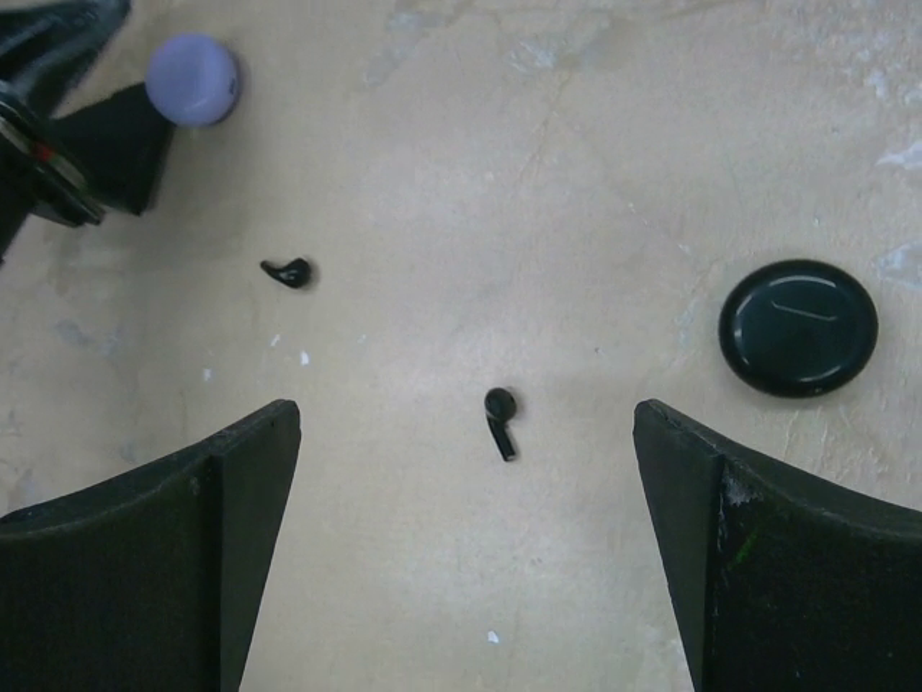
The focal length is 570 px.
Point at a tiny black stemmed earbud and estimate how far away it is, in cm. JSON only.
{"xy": [500, 407], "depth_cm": 24.5}
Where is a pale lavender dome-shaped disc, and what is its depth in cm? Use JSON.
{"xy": [193, 78], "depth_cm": 29.9}
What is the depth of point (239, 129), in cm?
31.4
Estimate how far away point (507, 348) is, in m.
0.253
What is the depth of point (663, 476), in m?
0.129
